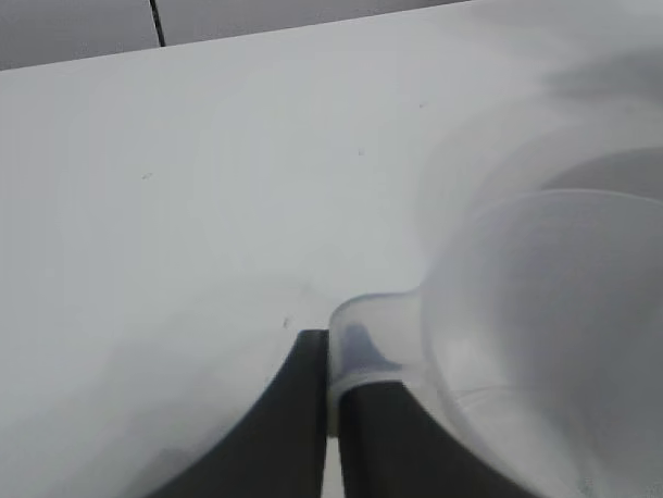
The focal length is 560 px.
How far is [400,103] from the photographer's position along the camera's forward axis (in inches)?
12.00

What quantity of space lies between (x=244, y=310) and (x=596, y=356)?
0.123 m

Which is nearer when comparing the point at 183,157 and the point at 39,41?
the point at 183,157

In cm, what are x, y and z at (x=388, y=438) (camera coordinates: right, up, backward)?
(0.8, -2.6, -7.8)

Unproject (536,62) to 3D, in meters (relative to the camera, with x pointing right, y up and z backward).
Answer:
(0.124, 0.113, -0.337)

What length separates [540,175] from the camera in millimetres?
263

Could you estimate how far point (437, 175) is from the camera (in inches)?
10.34

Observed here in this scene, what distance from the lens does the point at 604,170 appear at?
266mm

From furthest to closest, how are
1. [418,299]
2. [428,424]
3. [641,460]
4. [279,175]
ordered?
[279,175]
[418,299]
[641,460]
[428,424]

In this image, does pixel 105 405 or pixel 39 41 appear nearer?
pixel 105 405

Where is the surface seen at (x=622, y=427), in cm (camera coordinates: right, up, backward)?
(9.0, -5.6, -17.6)

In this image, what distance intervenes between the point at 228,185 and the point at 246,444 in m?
0.191

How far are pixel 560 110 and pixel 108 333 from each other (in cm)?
24.9

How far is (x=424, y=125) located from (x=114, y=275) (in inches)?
6.61

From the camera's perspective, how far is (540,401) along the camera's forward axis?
18.4cm

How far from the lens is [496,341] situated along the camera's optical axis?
0.195 m

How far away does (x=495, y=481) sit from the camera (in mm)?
67

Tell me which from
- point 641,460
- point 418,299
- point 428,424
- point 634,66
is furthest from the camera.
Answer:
point 634,66

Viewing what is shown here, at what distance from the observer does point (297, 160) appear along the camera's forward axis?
270mm

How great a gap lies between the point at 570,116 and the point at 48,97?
28.0cm

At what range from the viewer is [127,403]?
0.599 feet

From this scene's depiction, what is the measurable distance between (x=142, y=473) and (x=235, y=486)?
117 mm
